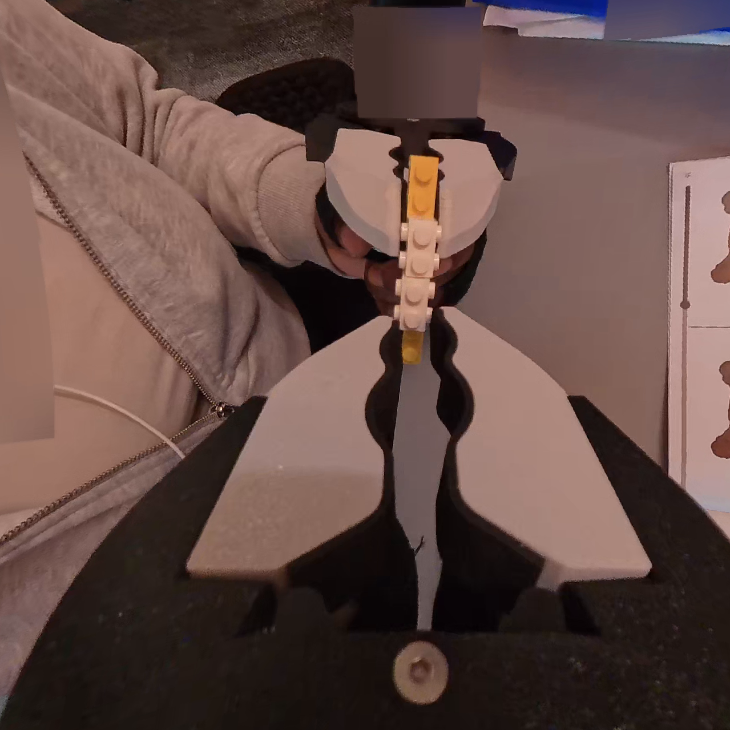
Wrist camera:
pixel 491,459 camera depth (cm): 8
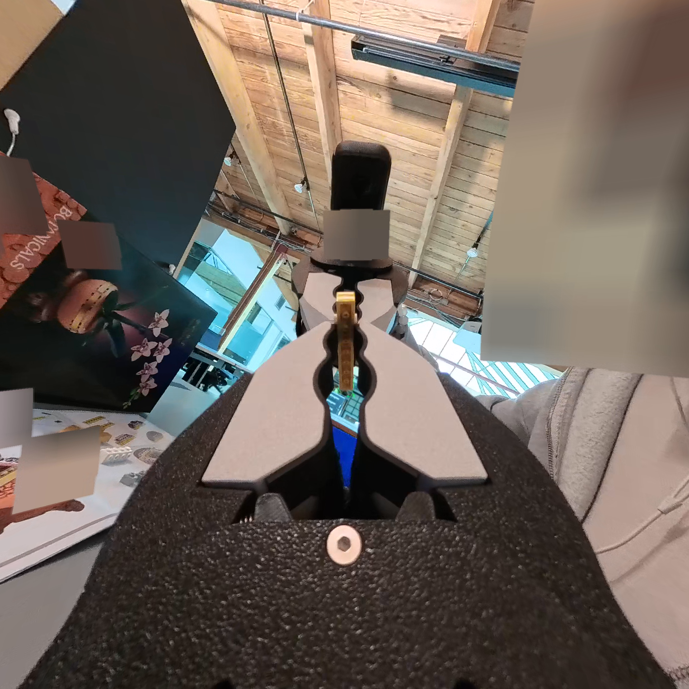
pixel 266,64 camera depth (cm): 287
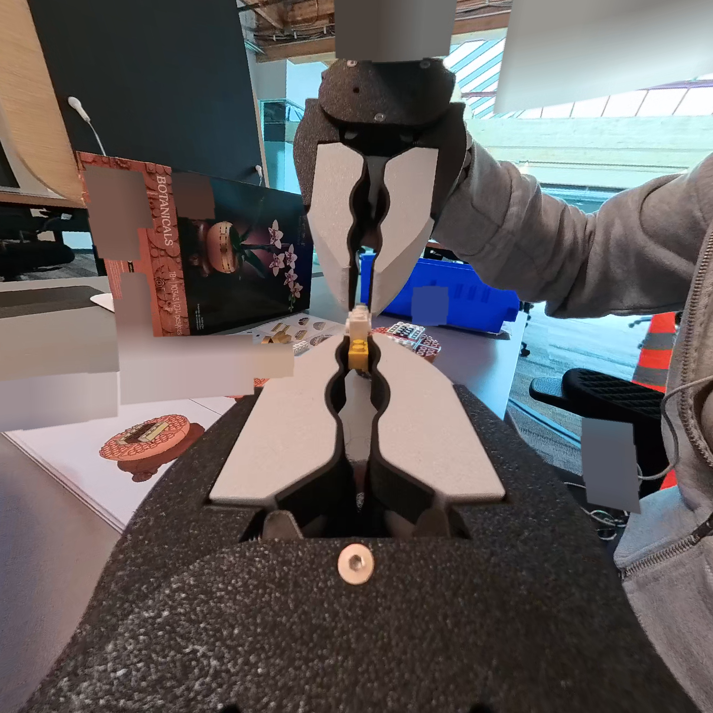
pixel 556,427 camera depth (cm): 153
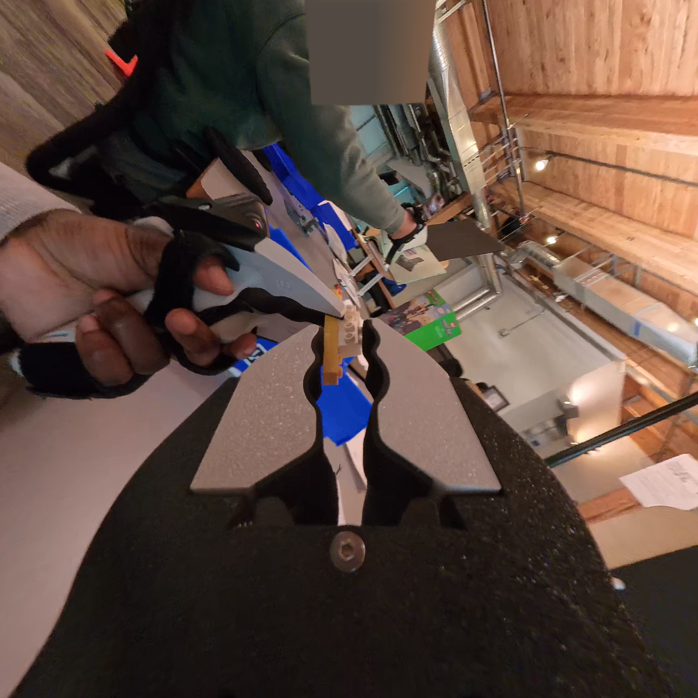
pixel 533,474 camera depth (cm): 7
